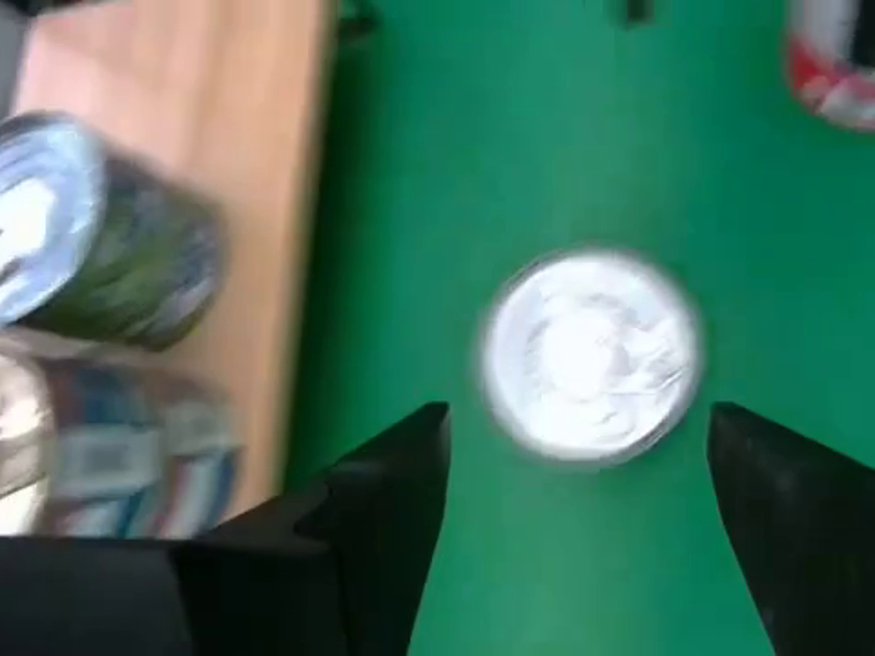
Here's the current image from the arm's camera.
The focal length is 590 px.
<question>In this image, is the silver-lidded red can @ (589, 356) less than 30 centimetres from the tips of the fingers?</question>
<answer>Yep.</answer>
